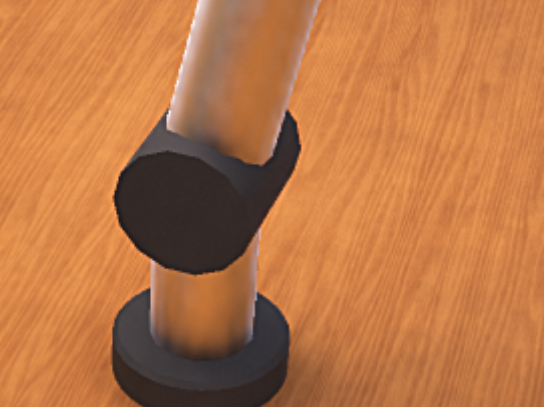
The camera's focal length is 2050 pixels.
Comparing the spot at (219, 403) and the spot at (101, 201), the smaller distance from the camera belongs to the spot at (219, 403).
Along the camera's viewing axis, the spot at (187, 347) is one hundred thirty-eight centimetres out.
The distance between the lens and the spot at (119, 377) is one hundred forty-one centimetres.
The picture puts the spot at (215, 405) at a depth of one hundred thirty-eight centimetres.
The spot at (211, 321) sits one hundred thirty-seven centimetres from the camera.
